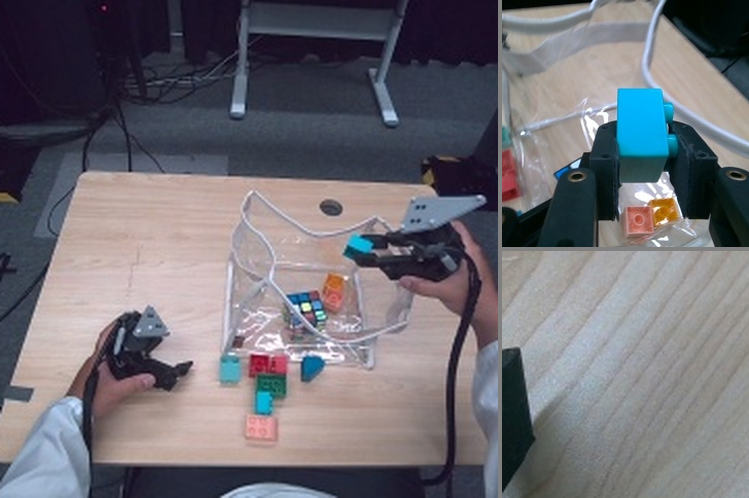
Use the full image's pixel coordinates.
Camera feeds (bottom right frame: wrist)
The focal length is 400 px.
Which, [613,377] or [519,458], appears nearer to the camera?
[519,458]

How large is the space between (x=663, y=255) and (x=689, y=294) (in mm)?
16

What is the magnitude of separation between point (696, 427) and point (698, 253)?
0.180 feet

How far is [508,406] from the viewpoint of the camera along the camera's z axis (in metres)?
0.082

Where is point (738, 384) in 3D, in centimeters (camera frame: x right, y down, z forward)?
(3.0, 0.3, 10.4)

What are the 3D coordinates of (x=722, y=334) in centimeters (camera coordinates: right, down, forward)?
(2.7, -1.1, 11.0)

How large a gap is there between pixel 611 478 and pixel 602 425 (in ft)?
0.045

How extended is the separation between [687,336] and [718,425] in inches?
1.05

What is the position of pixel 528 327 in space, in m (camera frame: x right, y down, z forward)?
(-0.027, -0.013, 0.117)

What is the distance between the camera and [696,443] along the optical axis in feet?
0.325

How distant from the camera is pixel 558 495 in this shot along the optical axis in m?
0.098

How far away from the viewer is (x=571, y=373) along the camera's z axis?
0.361 feet

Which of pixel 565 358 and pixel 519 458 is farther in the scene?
pixel 565 358

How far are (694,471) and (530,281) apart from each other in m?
0.073

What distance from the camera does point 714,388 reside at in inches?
4.11

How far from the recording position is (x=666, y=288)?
118mm

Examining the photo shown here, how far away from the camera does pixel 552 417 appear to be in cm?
10.6

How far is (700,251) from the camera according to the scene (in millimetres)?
122

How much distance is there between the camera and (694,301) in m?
0.116

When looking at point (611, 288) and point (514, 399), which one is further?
point (611, 288)

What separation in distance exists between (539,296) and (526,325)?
10 millimetres
